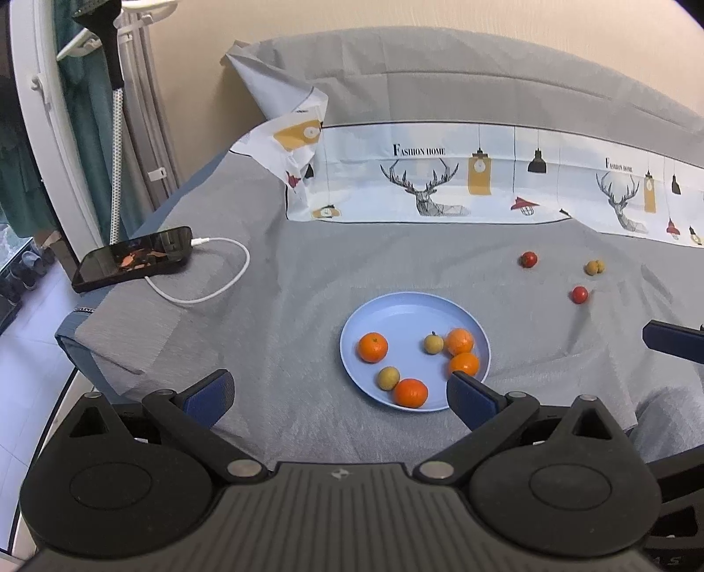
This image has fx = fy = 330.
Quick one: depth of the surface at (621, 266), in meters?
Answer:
0.513 meters
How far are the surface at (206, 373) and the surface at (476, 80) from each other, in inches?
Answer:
31.0 inches
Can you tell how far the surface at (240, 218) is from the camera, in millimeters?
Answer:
450 millimeters
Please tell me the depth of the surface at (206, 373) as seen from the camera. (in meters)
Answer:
0.304 meters
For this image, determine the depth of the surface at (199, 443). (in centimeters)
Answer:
6.6 centimeters
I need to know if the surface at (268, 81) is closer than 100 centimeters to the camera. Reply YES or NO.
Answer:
YES
